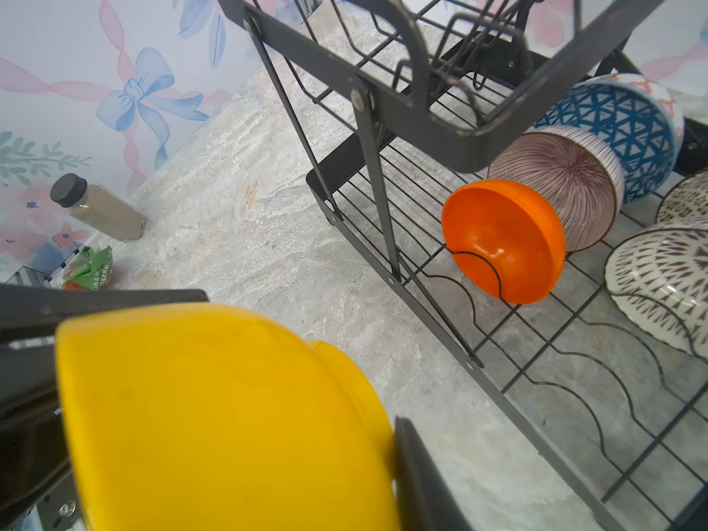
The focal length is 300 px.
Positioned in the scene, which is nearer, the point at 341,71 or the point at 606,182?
the point at 341,71

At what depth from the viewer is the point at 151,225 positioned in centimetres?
47.7

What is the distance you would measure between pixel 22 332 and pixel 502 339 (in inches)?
12.73

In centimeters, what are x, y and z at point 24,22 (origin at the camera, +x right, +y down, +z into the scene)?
(-42.9, -29.8, 38.3)

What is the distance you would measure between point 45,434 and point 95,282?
16.86 inches

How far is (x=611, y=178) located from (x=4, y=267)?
2.702 ft

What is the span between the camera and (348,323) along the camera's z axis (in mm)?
339

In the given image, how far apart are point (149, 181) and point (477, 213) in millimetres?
538

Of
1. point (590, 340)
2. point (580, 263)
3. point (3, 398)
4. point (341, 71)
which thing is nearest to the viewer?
point (3, 398)

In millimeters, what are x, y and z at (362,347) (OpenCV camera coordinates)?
(8, 84, 326)

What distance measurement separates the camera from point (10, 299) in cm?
7.1

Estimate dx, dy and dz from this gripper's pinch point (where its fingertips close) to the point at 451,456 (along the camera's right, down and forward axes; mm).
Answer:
(90, 113, 177)

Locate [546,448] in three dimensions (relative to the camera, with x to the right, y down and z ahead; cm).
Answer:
(16.6, 14.7, 25.7)

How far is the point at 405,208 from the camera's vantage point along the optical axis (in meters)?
0.376

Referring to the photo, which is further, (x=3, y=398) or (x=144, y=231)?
(x=144, y=231)

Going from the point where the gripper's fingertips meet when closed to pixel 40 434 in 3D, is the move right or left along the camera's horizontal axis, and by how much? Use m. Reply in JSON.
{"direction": "left", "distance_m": 0.091}

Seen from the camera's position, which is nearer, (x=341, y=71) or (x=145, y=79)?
(x=341, y=71)

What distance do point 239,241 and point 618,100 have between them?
0.425 m

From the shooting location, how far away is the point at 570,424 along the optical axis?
10.22 inches

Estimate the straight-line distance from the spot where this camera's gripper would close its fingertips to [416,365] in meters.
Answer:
0.226

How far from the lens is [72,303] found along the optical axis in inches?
3.05

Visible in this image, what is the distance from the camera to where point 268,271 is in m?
0.391

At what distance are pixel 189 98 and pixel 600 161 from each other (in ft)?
2.124

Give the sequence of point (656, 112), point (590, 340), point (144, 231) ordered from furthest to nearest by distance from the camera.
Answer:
point (144, 231) > point (590, 340) > point (656, 112)

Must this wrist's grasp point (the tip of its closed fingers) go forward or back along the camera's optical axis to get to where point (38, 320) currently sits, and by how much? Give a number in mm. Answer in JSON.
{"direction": "back", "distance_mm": 21}

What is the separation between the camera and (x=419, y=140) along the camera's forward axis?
10.7cm

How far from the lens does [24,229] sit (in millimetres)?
486
